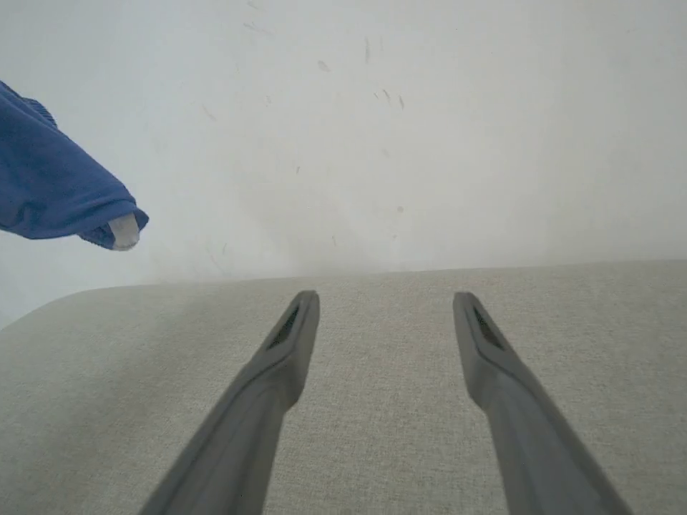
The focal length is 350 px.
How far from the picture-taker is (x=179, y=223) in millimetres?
703

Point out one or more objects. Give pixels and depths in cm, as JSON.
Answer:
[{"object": "garment", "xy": [18, 179], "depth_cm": 27.4}]

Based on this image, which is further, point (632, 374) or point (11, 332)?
point (11, 332)

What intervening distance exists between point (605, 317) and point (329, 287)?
30.1 centimetres

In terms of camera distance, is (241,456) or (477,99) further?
(477,99)

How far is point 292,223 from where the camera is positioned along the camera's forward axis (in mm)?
622

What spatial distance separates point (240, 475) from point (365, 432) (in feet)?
0.656

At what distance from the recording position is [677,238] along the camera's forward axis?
1.430 feet

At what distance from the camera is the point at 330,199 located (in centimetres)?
57.6

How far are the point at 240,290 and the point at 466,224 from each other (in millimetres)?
342

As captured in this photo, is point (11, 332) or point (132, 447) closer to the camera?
point (132, 447)

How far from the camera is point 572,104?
405 mm

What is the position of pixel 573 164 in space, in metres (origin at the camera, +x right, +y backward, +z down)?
(0.308, -0.438, -0.126)

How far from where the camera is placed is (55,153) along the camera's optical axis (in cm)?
28.5

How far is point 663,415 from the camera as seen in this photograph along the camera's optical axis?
197mm

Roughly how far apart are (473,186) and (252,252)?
413 mm

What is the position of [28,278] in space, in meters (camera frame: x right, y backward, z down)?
(-0.780, -0.946, 0.052)

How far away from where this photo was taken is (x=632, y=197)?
17.04 inches
